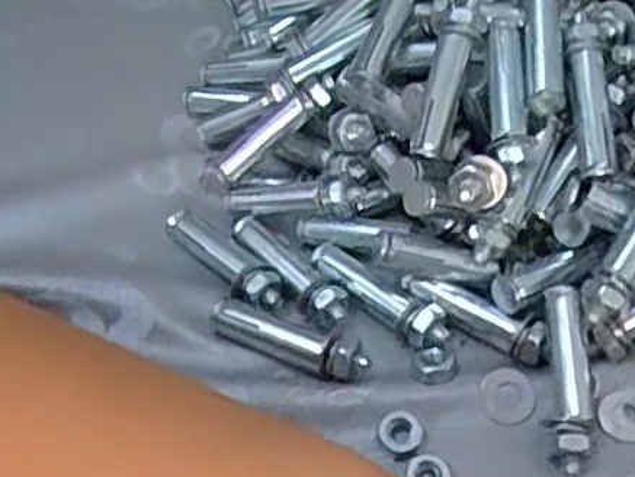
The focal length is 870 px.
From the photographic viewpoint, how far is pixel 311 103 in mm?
313

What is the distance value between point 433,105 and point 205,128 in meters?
0.104

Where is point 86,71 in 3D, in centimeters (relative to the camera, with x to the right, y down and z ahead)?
(-10.2, -7.4, 38.3)

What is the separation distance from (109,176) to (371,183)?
0.101 meters

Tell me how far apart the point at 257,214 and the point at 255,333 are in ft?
0.168

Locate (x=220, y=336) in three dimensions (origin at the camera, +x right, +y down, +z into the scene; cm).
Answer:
(-3.3, 3.3, 29.0)

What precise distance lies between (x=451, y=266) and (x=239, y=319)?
0.072 m

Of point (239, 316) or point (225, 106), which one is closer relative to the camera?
point (239, 316)

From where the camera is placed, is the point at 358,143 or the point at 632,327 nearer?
the point at 632,327

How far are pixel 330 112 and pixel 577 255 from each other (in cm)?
10.0

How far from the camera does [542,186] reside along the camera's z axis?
28.6 cm

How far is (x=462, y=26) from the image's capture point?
27.9 cm

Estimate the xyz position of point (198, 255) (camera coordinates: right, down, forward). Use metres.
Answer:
(-0.042, 0.006, 0.308)

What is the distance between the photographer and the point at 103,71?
1.252 feet

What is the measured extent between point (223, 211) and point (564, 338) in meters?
0.130

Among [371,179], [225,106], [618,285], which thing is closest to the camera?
[618,285]

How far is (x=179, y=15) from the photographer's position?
0.412 m

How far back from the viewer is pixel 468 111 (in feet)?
0.993

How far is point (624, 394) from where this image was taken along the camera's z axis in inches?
10.55

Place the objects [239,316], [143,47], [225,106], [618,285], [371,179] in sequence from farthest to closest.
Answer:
[143,47] → [225,106] → [371,179] → [239,316] → [618,285]

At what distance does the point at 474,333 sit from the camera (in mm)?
285

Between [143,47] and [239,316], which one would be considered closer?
[239,316]

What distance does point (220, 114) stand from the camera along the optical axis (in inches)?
13.81
